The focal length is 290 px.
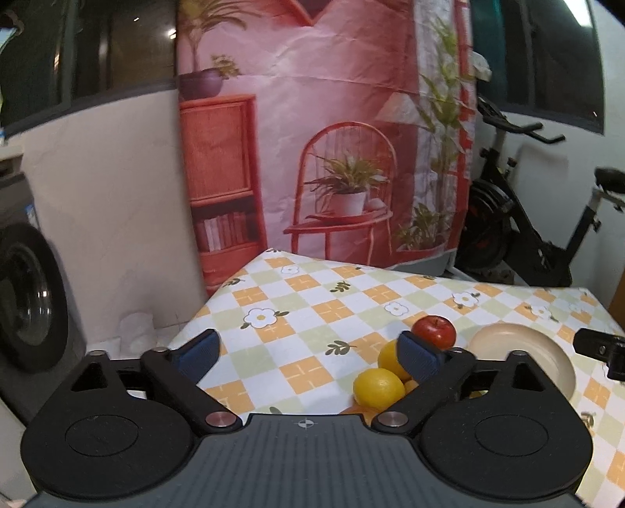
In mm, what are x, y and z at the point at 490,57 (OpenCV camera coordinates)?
(1227, -1379, 1275)

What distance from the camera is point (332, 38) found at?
0.720m

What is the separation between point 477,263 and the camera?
1399 mm

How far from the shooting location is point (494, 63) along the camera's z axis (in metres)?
1.272

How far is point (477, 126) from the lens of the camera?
1.211m

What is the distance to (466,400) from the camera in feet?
0.202

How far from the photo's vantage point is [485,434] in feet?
0.156

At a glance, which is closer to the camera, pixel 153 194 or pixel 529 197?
pixel 153 194

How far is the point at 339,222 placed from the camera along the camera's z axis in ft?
3.356

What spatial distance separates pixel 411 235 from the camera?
1214mm

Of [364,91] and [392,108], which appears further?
[392,108]

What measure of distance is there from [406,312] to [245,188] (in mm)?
575

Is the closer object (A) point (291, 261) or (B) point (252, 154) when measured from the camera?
(A) point (291, 261)

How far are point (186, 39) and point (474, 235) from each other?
4.999 ft

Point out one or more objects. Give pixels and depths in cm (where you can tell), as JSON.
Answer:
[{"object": "plate", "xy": [523, 339], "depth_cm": 37.6}, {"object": "apple", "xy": [434, 331], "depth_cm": 36.1}, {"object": "washing machine", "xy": [27, 296]}]

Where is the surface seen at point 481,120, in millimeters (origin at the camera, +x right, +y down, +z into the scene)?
(903, -745, 1180)

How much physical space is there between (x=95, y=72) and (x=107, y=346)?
120.7 cm

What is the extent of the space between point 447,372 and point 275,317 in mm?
422
